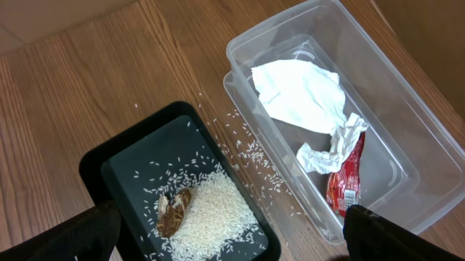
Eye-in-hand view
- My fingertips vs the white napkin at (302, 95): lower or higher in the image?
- lower
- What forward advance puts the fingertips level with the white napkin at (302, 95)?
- 0.306 meters
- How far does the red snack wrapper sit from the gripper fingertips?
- 0.301 meters
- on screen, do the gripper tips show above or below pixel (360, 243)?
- above
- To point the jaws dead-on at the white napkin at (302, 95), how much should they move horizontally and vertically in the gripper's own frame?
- right: 0.114 meters, down: 0.046 meters
